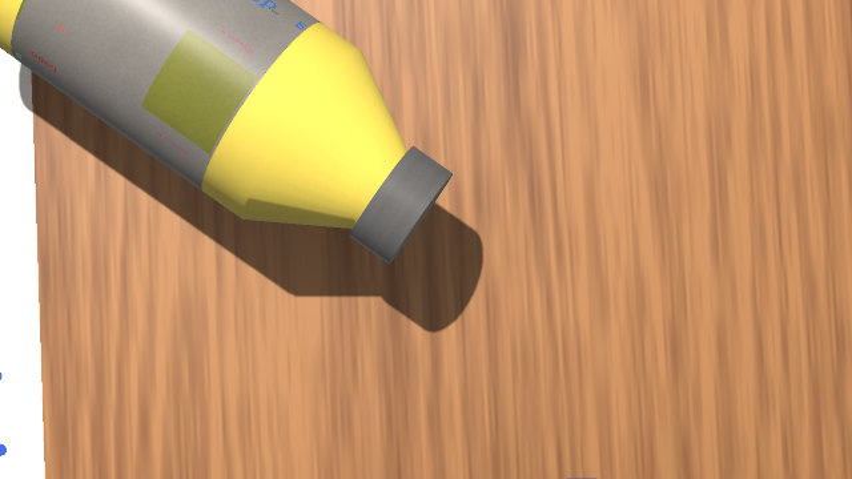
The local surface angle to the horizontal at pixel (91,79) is 48 deg.
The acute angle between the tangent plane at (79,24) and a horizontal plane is 24 deg.
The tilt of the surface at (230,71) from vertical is 87 deg.
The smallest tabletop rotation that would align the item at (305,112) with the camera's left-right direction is 35 deg.
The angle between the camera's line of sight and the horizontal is 87 deg.
